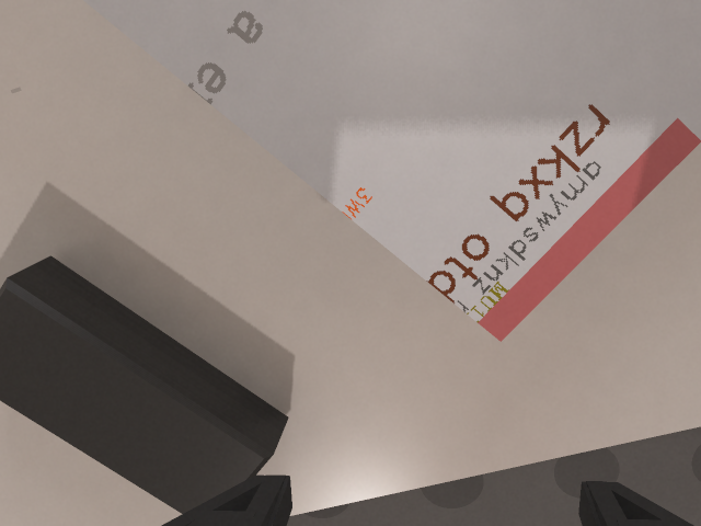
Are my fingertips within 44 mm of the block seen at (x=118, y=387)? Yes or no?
No

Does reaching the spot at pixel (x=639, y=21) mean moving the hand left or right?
Right

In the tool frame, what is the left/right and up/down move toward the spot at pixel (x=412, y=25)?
Left 4 mm, then up 66 mm

